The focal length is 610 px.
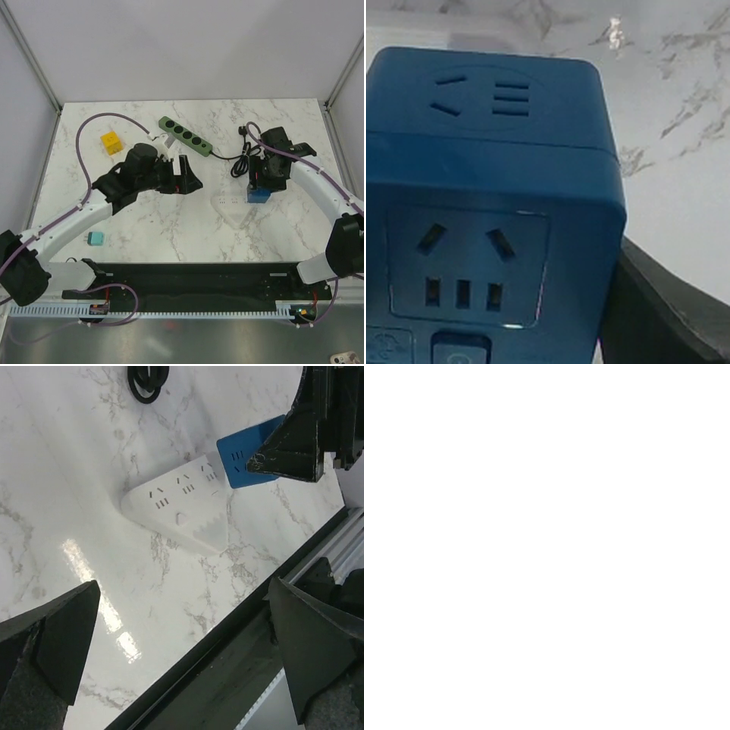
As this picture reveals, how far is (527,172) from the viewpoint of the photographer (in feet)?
0.381

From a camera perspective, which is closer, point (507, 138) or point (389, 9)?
point (507, 138)

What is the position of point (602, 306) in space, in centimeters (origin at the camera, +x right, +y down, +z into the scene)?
(1.1, 2.5, 12.8)

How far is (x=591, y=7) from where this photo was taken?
0.707 ft

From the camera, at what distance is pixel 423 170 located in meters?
0.113

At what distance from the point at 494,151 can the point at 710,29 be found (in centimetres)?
12.8

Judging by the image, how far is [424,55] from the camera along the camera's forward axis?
0.495ft

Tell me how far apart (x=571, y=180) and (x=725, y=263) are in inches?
7.11

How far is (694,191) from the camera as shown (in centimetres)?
25.7

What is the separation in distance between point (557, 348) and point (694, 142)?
0.439 ft

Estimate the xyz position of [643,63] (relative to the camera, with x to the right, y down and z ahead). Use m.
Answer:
(0.034, -0.043, 0.227)

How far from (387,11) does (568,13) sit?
0.066 metres

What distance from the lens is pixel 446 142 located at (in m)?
0.121

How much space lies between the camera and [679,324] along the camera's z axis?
0.091 meters

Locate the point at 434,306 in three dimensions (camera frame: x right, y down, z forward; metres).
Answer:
(-0.024, 0.026, 0.125)

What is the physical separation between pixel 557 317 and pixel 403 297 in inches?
1.25

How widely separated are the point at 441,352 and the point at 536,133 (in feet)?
0.167

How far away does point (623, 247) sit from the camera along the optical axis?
0.131m

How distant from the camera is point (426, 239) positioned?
115mm
